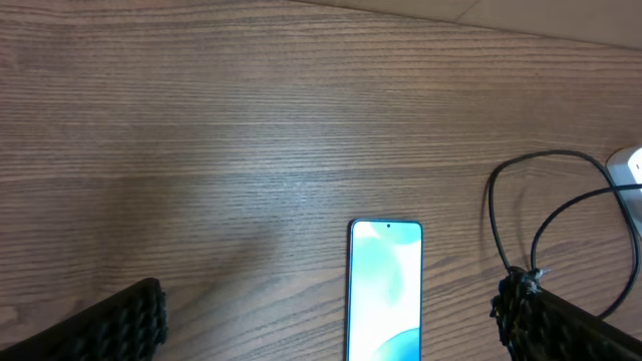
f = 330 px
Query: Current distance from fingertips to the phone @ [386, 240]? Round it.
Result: 9 in
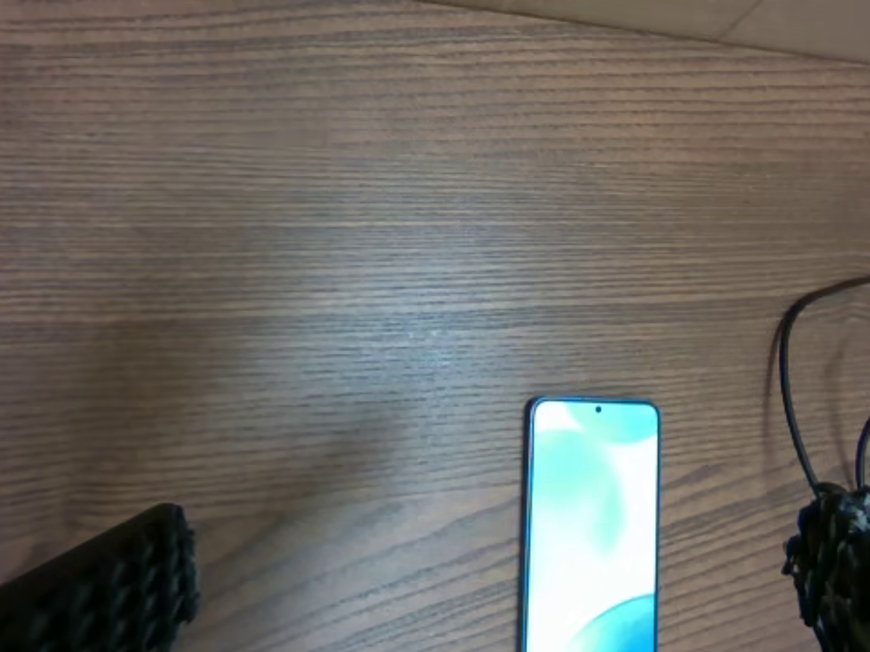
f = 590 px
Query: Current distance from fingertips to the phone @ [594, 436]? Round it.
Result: 9 in
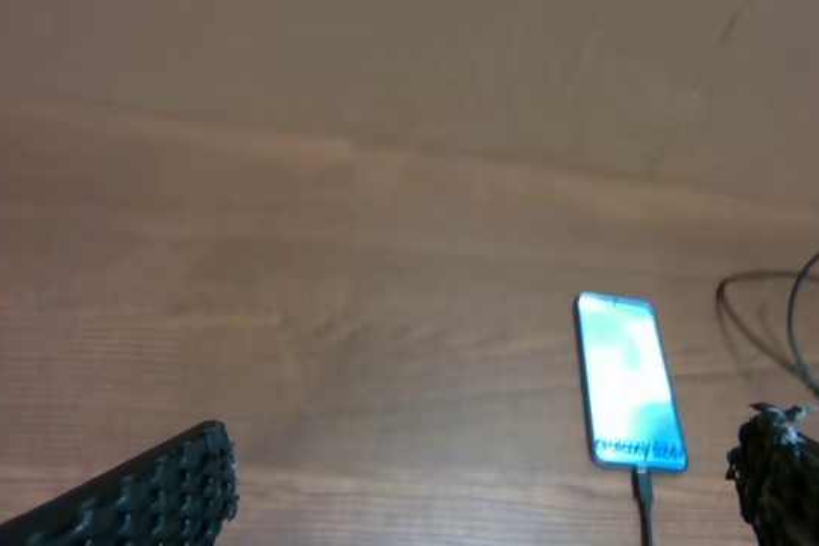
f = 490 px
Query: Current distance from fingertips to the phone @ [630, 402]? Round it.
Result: 13 in
